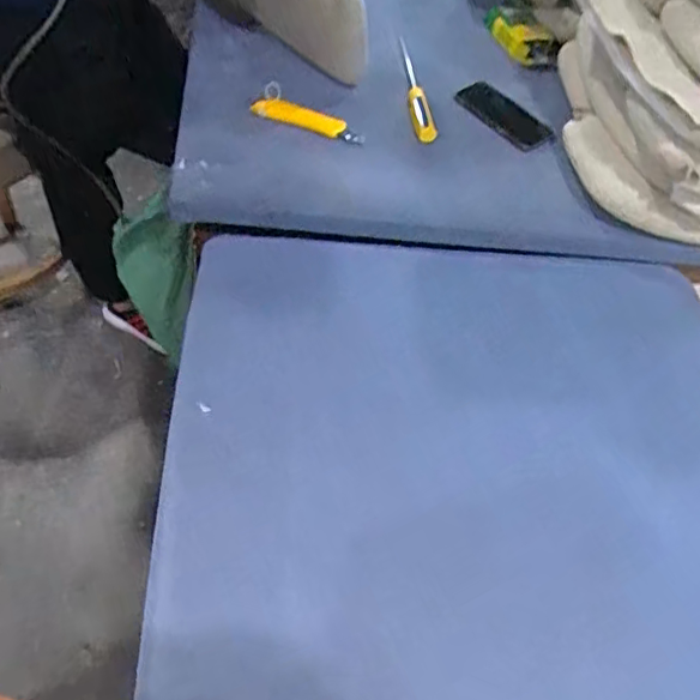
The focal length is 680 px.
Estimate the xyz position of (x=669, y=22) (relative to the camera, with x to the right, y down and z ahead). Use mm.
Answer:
(402, -413, 855)

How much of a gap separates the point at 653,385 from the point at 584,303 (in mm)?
145

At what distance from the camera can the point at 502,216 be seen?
3.183 feet

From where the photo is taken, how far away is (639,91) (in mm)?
868

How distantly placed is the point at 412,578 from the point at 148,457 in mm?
1000

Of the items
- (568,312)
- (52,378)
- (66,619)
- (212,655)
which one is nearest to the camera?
(212,655)

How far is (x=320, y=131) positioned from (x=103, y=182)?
0.903 metres

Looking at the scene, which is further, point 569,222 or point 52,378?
point 52,378

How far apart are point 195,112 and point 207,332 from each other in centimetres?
34.3

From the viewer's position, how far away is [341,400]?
799mm

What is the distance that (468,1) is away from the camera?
1.256 metres

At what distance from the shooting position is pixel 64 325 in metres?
1.756

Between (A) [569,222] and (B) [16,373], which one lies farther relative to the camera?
(B) [16,373]

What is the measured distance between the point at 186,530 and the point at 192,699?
0.507 ft

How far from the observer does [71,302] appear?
1745 mm

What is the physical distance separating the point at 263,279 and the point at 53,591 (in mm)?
890

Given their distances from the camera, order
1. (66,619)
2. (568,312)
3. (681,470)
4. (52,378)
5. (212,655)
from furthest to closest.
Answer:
(52,378) > (66,619) > (568,312) > (681,470) > (212,655)

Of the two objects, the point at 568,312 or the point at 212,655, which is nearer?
the point at 212,655

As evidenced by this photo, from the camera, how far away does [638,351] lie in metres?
0.861

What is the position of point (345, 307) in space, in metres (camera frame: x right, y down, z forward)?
(-0.005, -0.053, 0.840)

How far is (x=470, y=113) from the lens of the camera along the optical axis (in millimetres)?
1060

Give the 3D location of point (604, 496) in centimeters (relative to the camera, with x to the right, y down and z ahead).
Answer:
(28.6, 16.5, 76.2)

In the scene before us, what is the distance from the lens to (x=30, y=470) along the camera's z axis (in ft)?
4.963
